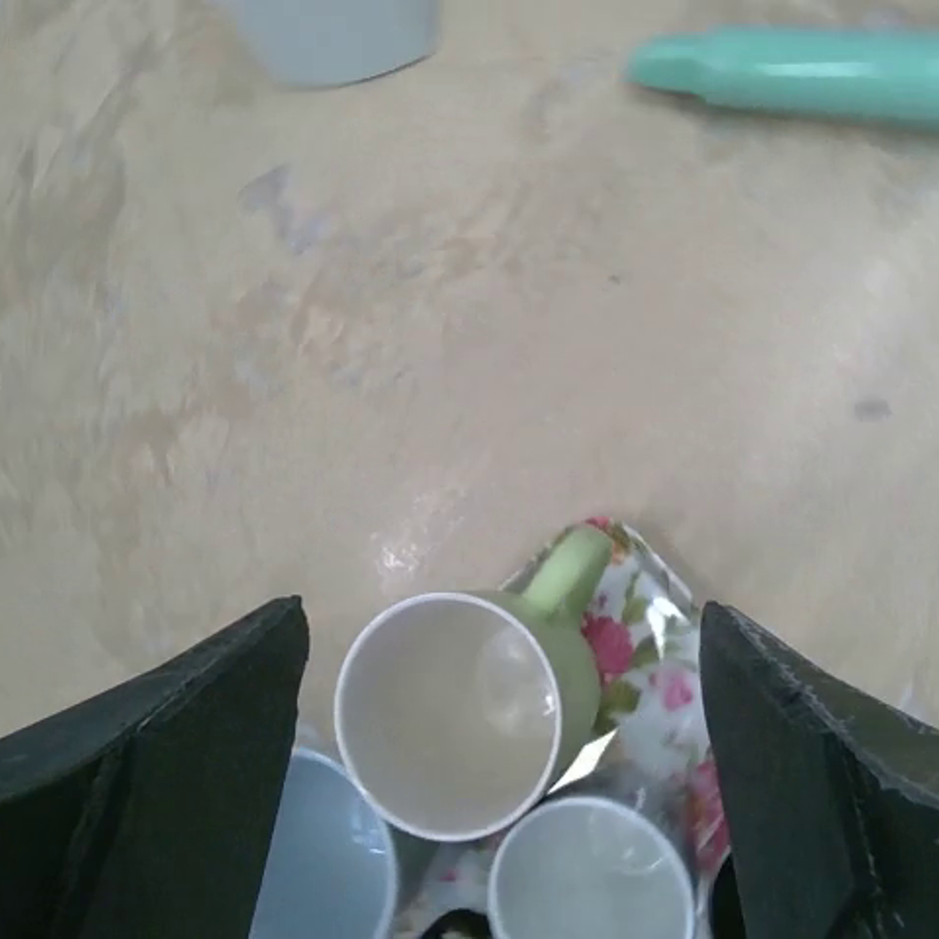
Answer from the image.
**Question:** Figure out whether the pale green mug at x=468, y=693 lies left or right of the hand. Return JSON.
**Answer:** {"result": "left"}

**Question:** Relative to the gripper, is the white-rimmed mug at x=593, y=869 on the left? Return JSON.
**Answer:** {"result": false}

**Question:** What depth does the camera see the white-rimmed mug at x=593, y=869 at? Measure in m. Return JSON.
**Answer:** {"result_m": 0.302}

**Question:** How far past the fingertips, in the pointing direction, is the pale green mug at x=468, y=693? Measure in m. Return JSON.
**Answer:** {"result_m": 0.067}

